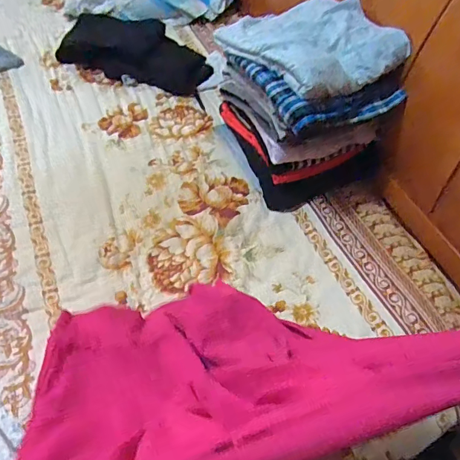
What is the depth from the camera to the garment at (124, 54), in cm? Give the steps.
Edges: (65, 34), (212, 71)
Real size across the line of sight ≈ 37.2 cm
Apparent size = √((212 - 65)² + (71 - 34)²) = 152 px
Focal length ≈ 430 px
Distance = focal length × real size / apparent size = 430 × 37.2 / 152 = 105.2 cm
